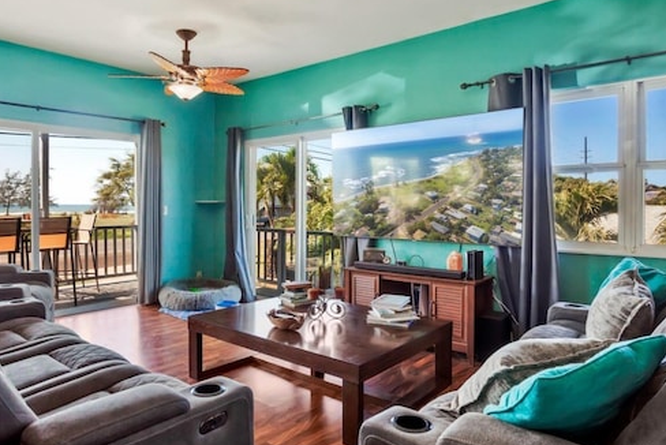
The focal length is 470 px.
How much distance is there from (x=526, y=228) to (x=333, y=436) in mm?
2112

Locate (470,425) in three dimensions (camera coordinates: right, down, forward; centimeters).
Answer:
(34, 50, 118)

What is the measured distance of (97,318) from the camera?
4.58 m

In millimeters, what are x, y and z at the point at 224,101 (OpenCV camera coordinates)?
(-1410, -1561, 6024)

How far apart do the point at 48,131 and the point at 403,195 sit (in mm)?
3624

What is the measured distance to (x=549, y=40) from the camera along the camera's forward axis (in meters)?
3.65

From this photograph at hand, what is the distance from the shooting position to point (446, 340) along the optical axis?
2.86 m

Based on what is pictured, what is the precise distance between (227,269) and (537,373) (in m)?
4.80

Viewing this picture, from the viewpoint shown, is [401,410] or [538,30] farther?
[538,30]

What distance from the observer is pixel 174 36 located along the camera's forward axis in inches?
164

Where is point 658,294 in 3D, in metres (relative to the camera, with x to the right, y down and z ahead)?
(1.53, 0.34, 2.31)

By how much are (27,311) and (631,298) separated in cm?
295

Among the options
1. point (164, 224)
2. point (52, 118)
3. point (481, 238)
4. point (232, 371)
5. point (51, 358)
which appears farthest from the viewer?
point (164, 224)

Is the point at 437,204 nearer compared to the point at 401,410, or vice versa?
the point at 401,410

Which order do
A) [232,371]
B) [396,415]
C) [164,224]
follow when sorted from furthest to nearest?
[164,224] > [232,371] > [396,415]

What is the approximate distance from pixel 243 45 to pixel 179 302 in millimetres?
2676

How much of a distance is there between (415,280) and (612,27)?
224 centimetres

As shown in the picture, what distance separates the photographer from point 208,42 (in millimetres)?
4342

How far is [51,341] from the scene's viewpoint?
2084mm

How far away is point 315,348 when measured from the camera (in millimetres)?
2360

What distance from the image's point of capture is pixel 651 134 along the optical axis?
3.33m

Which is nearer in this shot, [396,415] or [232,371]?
[396,415]

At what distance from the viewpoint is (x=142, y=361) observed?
333 centimetres
